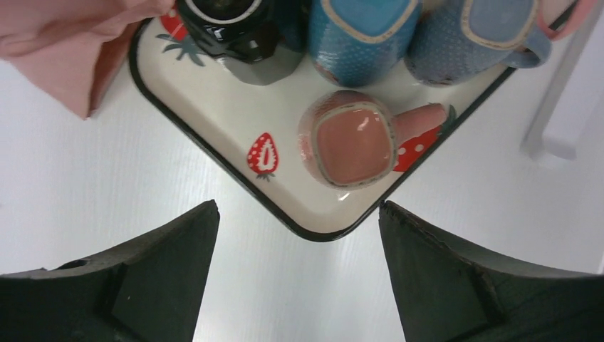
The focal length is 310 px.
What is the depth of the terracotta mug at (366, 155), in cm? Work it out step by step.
Physical span ≈ 5.3 cm
Endpoints: (362, 186), (376, 99)
Span in pixels = √((376 − 362)² + (186 − 99)²) = 88 px
Distance = focal length × physical span ÷ span in pixels = 310 × 5.3 ÷ 88 = 18.7 cm
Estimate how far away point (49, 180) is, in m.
0.31
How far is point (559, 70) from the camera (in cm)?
26.4
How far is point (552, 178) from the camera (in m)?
0.28
